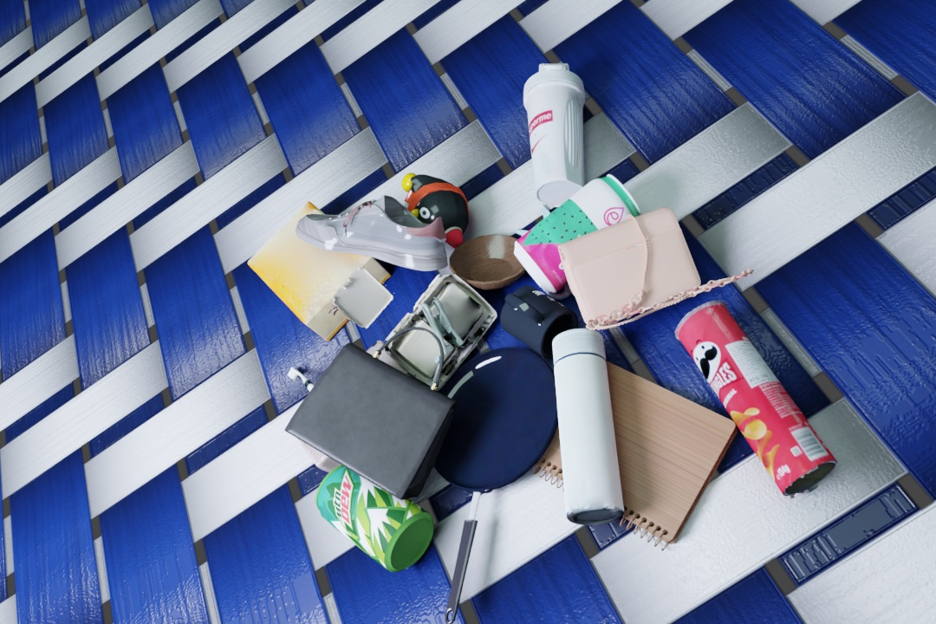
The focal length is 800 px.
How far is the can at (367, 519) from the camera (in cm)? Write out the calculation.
Edges: (323, 478), (424, 554)
Physical size parallel to the image plane ≈ 16.0 cm
Apparent size = √((424 - 323)² + (554 - 478)²) = 126 px
Distance from the camera = focal length × physical size / apparent size = 800 × 16.0 / 126 = 101.6 cm
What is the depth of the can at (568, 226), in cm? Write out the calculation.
Edges: (529, 274), (628, 190)
Physical size parallel to the image plane ≈ 17.5 cm
Apparent size = √((628 - 529)² + (274 - 190)²) = 130 px
Distance from the camera = focal length × physical size / apparent size = 800 × 17.5 / 130 = 107.7 cm
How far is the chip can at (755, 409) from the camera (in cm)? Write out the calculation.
Edges: (691, 310), (815, 485)
Physical size parallel to the image plane ≈ 24.4 cm
Apparent size = √((815 - 691)² + (485 - 310)²) = 214 px
Distance from the camera = focal length × physical size / apparent size = 800 × 24.4 / 214 = 91.2 cm
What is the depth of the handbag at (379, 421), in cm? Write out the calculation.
Edges: (305, 382), (437, 455)
Physical size parallel to the image plane ≈ 19.3 cm
Apparent size = √((437 - 305)² + (455 - 382)²) = 151 px
Distance from the camera = focal length × physical size / apparent size = 800 × 19.3 / 151 = 102.3 cm
